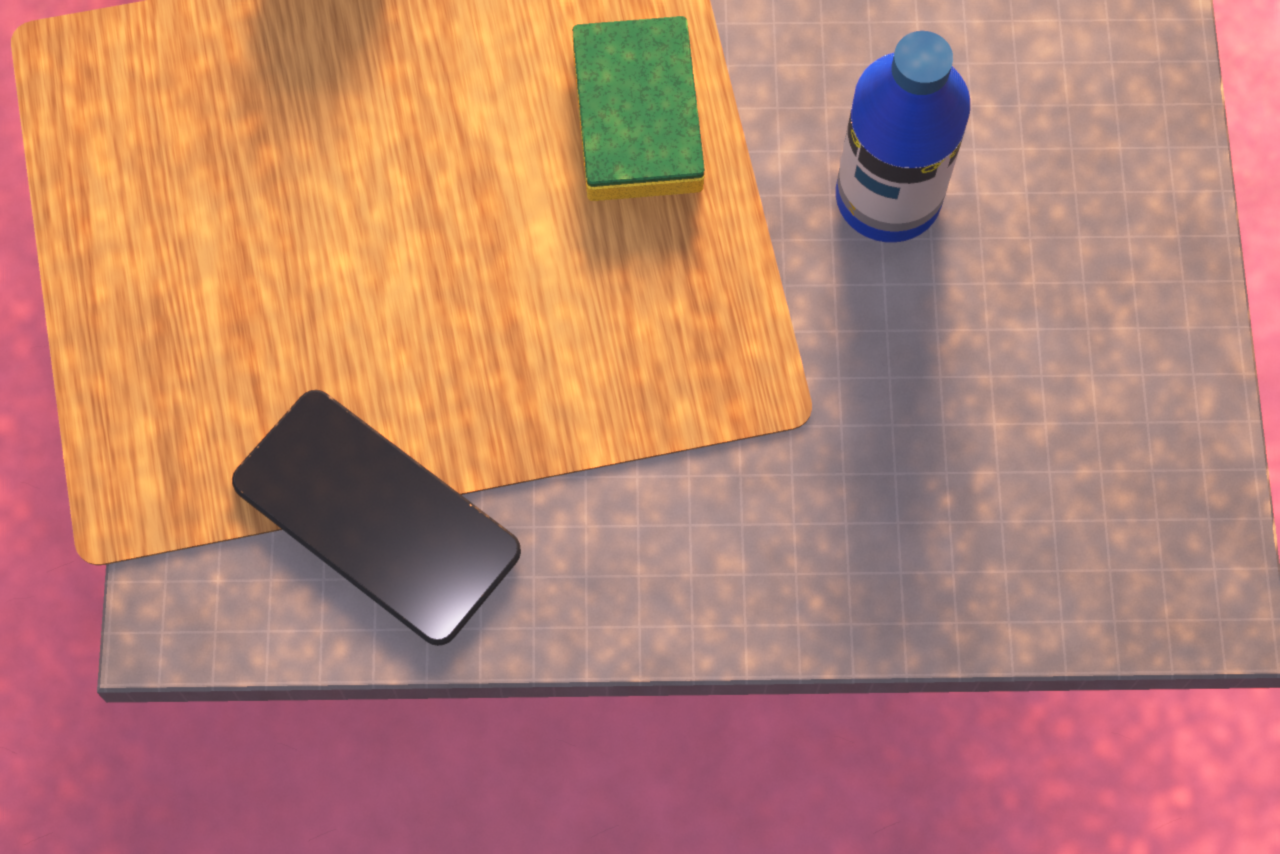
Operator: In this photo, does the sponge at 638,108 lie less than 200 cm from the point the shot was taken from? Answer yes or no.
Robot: Yes.
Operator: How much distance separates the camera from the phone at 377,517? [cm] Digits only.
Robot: 119
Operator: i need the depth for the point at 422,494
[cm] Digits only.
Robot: 119
